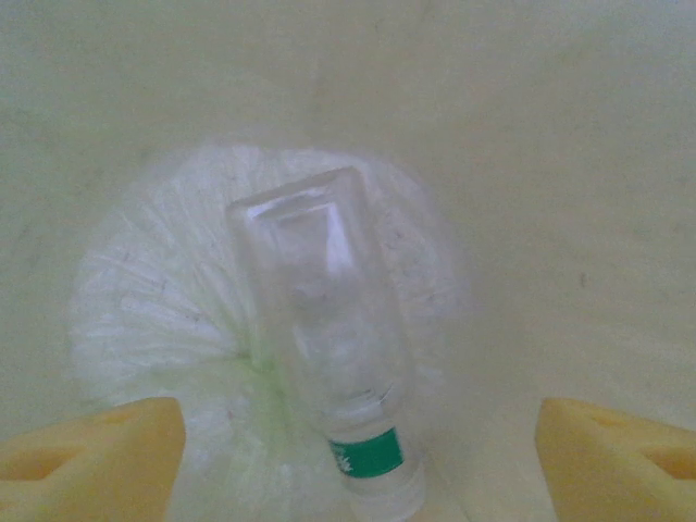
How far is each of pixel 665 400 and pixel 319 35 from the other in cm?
28.8

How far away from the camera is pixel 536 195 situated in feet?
0.771

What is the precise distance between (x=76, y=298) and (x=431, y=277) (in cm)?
18.4

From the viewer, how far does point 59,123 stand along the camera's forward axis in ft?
0.677

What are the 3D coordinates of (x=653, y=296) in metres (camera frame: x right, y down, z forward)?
(0.176, 0.020, 0.248)

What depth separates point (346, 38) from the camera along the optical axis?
21.7 cm

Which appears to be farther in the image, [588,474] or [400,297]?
[400,297]

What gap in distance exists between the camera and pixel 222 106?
0.701 ft

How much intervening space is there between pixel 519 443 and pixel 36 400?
265mm

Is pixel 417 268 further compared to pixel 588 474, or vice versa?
pixel 417 268

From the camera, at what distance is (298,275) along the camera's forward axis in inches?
8.17

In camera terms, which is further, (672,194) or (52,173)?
(672,194)

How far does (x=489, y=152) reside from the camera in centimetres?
23.0

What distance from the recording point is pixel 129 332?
0.720 ft

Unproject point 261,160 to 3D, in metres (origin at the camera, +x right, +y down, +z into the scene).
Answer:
(-0.047, -0.052, 0.218)

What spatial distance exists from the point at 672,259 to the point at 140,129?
11.88 inches

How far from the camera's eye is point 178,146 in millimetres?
213
